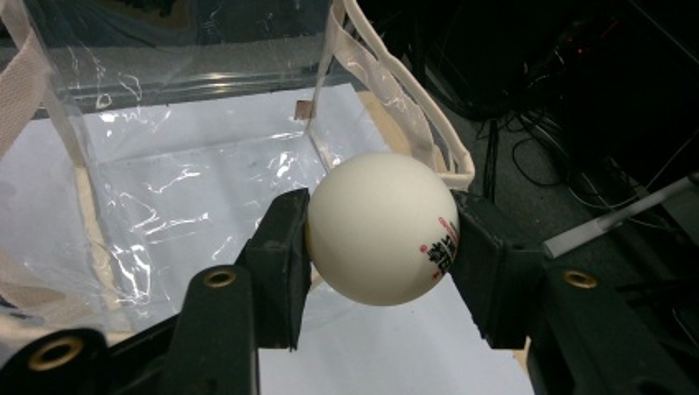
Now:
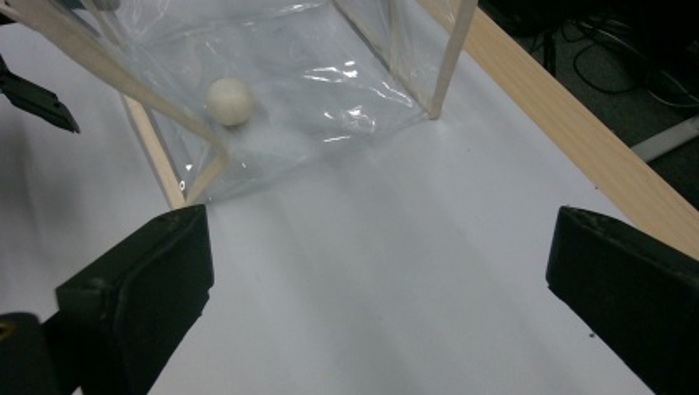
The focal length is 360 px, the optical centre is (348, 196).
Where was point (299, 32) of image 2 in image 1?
[272, 164]
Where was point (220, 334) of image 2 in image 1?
out of view
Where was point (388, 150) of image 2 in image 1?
[340, 309]
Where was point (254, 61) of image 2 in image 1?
[224, 195]
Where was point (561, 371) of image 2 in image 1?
out of view
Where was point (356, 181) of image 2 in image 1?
[308, 343]
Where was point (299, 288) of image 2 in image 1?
out of view
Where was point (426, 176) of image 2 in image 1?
[371, 340]
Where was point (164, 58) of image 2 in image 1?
[132, 182]
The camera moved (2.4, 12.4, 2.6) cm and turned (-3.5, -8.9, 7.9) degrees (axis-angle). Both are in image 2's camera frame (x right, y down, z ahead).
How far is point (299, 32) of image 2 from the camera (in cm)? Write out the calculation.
In image 1: (272, 164)
Lens distortion: small
Corrected for the turn = (272, 164) rotated by (3.5, 8.9, -7.9) degrees = (323, 149)
Shift in y = 149 - 32 = 117 px
Pixels from centre = 149 - 196 = -47 px
Depth = (focal length * move down - pixels from centre * move ahead) / shift = (360 * 12.4 - (-47) * 2.6) / 117 = (4464 - (-122.2)) / 117 = 4586.2 / 117 = 39.2 cm
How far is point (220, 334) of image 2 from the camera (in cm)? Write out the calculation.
In image 1: out of view, so can't triangulate
Depth: about 23.3 cm
